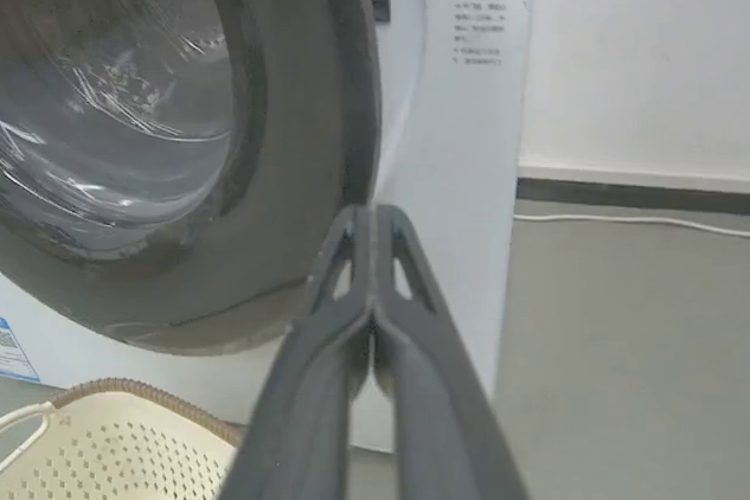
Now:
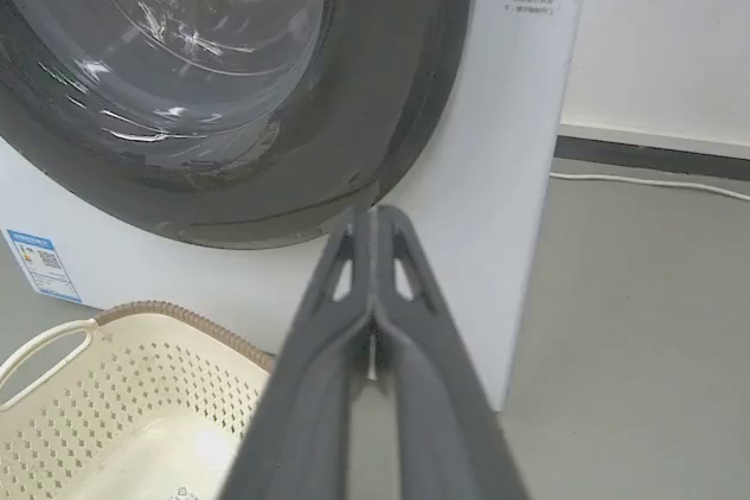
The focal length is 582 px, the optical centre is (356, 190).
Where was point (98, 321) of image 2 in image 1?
[55, 404]
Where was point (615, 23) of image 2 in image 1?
[568, 66]
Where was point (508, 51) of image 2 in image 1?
[461, 103]
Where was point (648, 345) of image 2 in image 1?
[629, 386]
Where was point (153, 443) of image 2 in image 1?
out of view
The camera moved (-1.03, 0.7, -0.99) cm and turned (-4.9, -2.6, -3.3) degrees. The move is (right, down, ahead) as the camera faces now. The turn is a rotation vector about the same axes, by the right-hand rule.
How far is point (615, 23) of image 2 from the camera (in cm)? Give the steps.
In image 1: (568, 66)
Lens distortion: small
Corrected for the turn = (568, 66) rotated by (4.9, 2.6, 3.3) degrees = (612, 24)
Parallax in x = 612 - 615 = -3 px, too small to triangulate
Depth ≈ 86.5 cm
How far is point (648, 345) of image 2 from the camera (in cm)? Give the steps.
In image 1: (629, 386)
Lens distortion: small
Corrected for the turn = (629, 386) rotated by (4.9, 2.6, 3.3) degrees = (644, 352)
Parallax in y = 352 - 345 = 7 px, too small to triangulate
Depth ≈ 69.7 cm
